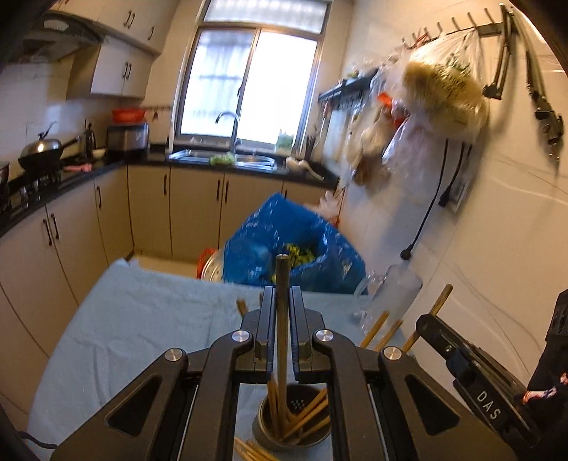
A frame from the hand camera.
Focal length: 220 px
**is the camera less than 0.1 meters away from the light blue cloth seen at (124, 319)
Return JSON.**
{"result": false}

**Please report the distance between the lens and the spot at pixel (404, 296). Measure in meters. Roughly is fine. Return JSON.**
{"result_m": 0.34}

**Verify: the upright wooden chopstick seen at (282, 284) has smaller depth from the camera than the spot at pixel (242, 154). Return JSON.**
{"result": true}

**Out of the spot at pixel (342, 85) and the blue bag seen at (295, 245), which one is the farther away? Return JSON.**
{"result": "spot at pixel (342, 85)"}

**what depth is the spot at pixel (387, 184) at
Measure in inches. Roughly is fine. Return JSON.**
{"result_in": 31}

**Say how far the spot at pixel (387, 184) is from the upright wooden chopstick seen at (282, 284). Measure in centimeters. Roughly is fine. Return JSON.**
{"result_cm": 82}

